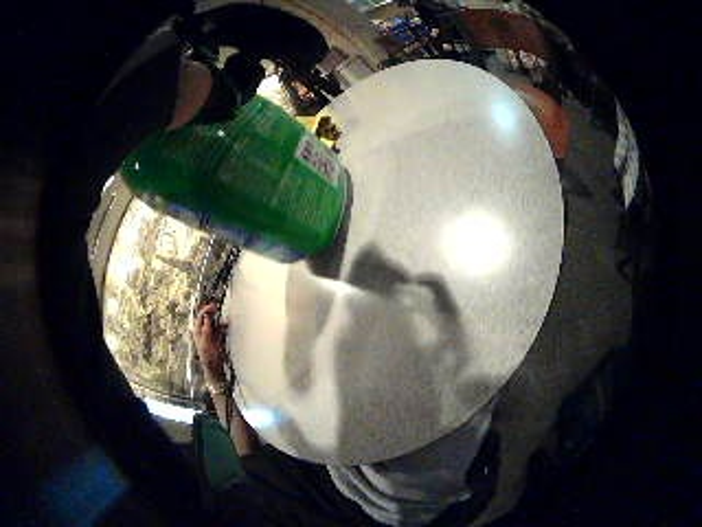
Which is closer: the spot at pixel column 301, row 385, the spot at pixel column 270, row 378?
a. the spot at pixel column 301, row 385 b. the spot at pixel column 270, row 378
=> a. the spot at pixel column 301, row 385
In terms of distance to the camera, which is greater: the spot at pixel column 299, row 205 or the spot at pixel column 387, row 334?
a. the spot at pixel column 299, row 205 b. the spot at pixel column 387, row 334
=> a. the spot at pixel column 299, row 205
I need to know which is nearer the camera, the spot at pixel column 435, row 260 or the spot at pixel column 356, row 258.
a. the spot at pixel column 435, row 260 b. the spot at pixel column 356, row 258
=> a. the spot at pixel column 435, row 260
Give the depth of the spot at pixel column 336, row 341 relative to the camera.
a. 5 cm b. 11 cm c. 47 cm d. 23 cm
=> b. 11 cm
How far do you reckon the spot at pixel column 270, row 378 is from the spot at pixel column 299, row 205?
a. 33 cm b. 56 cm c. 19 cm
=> c. 19 cm
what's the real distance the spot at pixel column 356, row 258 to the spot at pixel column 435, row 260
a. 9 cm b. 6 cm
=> b. 6 cm
